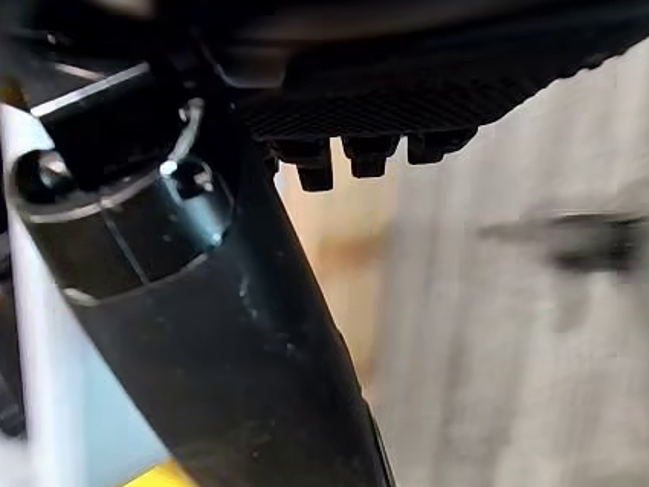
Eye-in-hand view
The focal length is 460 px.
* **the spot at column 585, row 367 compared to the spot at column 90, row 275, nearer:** the spot at column 90, row 275
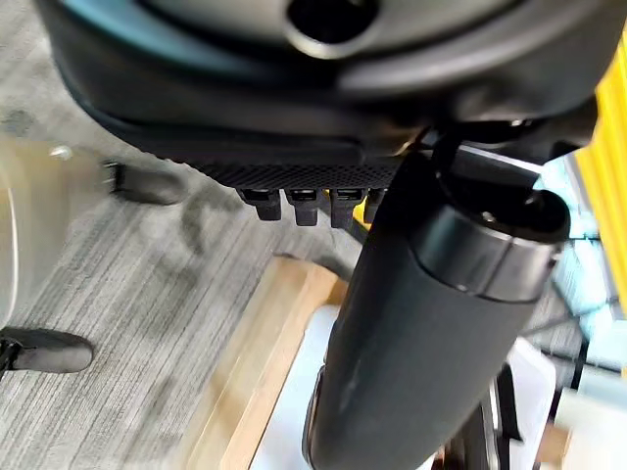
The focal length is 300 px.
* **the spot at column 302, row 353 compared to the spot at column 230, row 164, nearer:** the spot at column 230, row 164
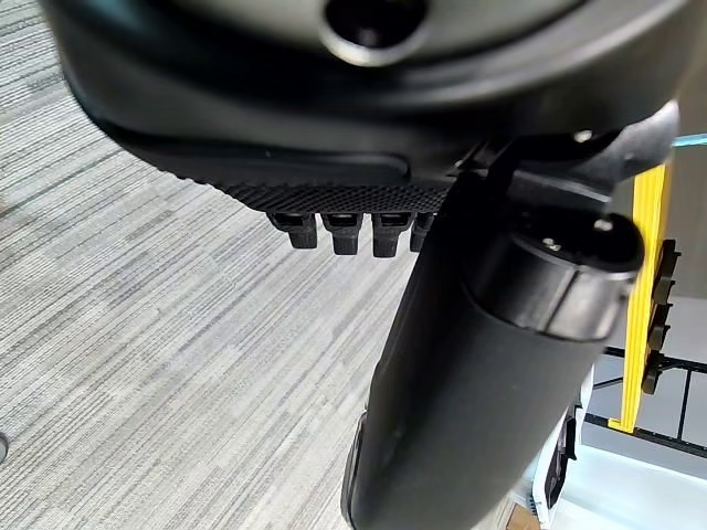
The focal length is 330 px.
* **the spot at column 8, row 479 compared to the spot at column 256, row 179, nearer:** the spot at column 256, row 179
